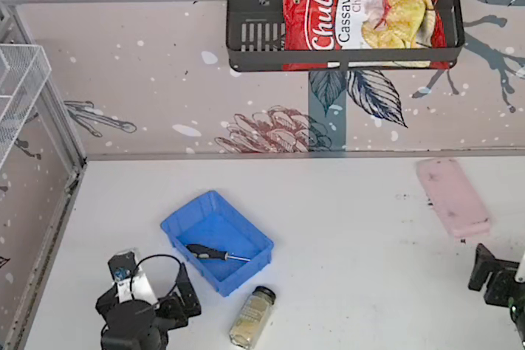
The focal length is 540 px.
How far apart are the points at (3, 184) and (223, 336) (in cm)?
50.3
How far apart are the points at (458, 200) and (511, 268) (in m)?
0.39
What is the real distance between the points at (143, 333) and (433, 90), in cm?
80.0
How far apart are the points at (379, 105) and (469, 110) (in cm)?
20.2
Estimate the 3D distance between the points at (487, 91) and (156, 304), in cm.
81.7
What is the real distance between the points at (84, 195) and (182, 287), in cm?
53.1
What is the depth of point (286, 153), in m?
1.27
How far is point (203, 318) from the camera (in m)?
0.98
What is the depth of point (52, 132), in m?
1.19
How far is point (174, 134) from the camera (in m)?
1.23
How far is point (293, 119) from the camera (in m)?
1.21
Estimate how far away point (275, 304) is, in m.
0.98
